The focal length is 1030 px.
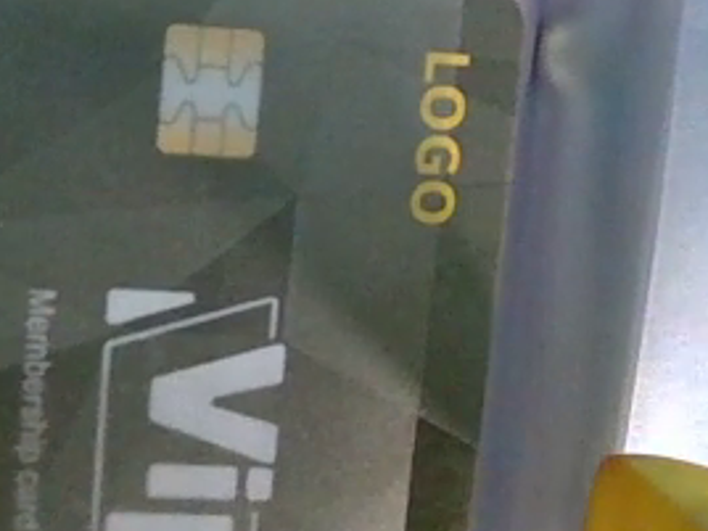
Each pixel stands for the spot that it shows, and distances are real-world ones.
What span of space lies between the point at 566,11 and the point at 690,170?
0.062 feet

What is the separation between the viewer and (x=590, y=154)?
0.103 meters

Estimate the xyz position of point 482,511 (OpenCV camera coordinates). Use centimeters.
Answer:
(1.2, 2.3, 10.5)

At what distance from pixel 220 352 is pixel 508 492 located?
1.30 inches

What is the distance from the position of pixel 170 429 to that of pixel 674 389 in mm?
49

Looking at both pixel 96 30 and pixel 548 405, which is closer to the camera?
pixel 96 30

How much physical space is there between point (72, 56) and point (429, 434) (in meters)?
0.047

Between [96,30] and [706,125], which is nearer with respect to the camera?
[96,30]

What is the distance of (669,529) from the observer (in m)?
0.088

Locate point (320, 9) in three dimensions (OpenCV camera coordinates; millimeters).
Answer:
(-3, -22, 89)

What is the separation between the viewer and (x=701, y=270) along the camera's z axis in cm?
10.6

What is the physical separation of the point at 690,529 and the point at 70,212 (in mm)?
54

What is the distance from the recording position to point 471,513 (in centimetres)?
10.5

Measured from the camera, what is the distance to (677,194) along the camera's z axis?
104mm

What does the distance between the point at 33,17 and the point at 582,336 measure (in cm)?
6.0

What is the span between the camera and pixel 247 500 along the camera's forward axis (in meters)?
0.096

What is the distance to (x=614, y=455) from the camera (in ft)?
0.318

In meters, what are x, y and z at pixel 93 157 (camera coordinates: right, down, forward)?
(-0.022, -0.009, 0.085)

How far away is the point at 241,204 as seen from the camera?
0.089 metres

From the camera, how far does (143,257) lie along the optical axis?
0.288 feet
